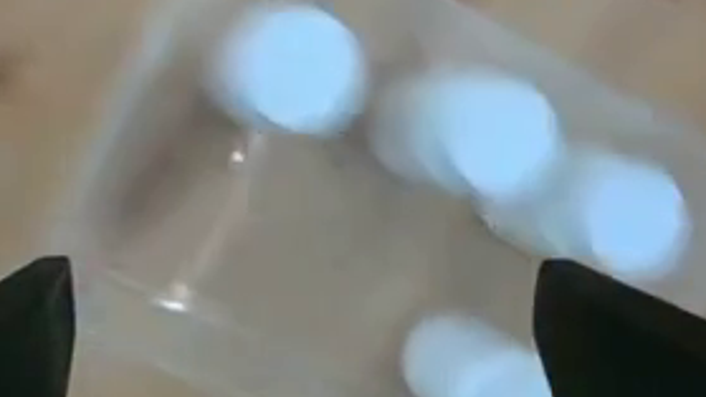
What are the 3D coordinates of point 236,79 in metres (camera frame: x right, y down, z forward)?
(-0.035, -0.035, 0.239)

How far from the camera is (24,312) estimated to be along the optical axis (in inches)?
3.27

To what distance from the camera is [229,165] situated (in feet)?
1.010

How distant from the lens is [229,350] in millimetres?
316

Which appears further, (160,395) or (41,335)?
(160,395)

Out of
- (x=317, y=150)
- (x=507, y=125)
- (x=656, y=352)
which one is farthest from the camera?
(x=317, y=150)

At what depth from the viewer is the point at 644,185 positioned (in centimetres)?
27.0

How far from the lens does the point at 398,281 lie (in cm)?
33.3

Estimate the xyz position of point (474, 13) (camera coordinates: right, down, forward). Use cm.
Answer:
(4.7, -7.3, 32.9)

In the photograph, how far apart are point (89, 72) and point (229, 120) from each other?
0.055 meters

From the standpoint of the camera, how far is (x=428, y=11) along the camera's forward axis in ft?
1.060

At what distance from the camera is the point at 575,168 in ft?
0.892

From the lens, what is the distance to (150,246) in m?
0.303

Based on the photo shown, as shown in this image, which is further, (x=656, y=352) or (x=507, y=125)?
(x=507, y=125)

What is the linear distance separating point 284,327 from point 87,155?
10.1 cm

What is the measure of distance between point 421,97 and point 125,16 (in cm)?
11.2

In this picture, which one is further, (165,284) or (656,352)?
(165,284)

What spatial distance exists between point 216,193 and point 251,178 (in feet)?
0.048

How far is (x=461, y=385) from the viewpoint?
28.6 centimetres

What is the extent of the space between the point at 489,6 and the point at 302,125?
5.03 inches

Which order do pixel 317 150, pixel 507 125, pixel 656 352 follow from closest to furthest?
1. pixel 656 352
2. pixel 507 125
3. pixel 317 150

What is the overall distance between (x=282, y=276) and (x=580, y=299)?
227 millimetres

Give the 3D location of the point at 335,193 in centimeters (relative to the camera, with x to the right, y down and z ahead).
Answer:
(-0.8, -0.2, 32.1)
